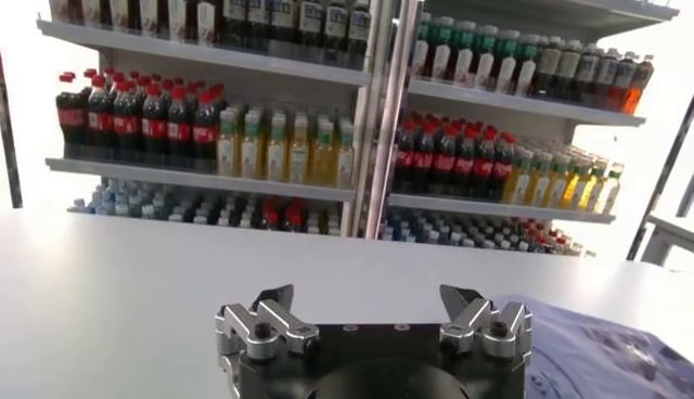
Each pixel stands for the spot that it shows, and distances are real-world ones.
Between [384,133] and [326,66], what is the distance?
0.849 ft

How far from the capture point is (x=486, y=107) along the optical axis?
1.472m

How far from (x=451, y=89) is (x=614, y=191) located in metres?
0.740

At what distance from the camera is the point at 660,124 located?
1928mm

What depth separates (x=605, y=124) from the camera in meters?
1.228

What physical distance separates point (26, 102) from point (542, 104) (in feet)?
6.699

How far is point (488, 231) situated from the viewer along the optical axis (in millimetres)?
1389

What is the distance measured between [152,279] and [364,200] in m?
0.716

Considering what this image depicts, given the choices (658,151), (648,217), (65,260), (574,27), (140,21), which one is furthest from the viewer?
(658,151)

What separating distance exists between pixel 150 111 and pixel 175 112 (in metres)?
0.067

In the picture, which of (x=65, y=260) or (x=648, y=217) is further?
(x=648, y=217)

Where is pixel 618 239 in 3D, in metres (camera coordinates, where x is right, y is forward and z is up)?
(1.593, 2.091, -0.213)

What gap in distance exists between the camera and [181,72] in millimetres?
1260

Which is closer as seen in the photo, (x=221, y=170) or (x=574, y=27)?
(x=221, y=170)

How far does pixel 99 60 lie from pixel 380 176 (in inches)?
42.90

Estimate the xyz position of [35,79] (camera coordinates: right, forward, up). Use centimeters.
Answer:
(-132.3, 148.1, 51.8)

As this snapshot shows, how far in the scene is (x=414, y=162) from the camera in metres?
1.166

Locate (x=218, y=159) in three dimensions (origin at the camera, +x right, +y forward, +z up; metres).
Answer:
(-0.399, 1.076, 0.131)

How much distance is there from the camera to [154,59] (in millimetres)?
1240

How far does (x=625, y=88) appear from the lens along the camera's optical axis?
47.80 inches

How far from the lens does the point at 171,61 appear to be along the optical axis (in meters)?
1.242

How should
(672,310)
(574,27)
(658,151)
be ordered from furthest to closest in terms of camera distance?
(658,151)
(574,27)
(672,310)
